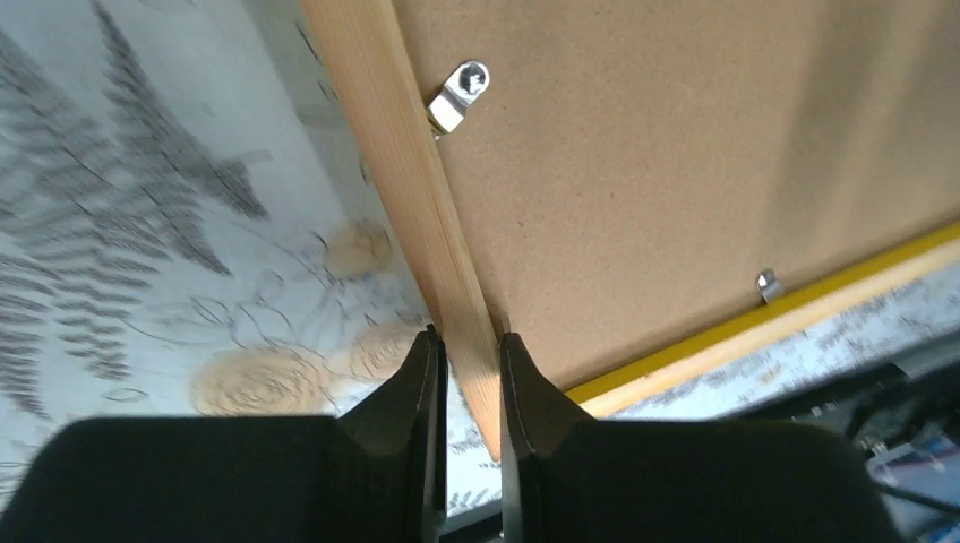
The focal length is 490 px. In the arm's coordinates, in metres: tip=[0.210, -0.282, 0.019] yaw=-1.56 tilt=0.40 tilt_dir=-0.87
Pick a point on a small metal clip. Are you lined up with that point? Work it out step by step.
Small metal clip: pixel (468, 82)
Where the gripper would land: (475, 338)
Error right in the picture ≈ 0.001 m
Error up in the picture ≈ 0.074 m
Picture right, in the arm's axes = (cos(yaw), sin(yaw)) = (cos(-1.56), sin(-1.56)) = (0.011, -1.000)
Picture up, in the arm's axes = (-sin(yaw), cos(yaw)) = (1.000, 0.011)
Move = error right * picture right + error up * picture up = 0.001 * (0.011, -1.000) + 0.074 * (1.000, 0.011) = (0.074, 0.000) m
Goal = tip + move = (0.210, -0.282) + (0.074, 0.000) = (0.284, -0.282) m
Distance to move = sqrt(0.074^2 + 0.000^2) = 0.074 m
Lined up (within 0.02 m)? 0.074 >= 0.02, so no
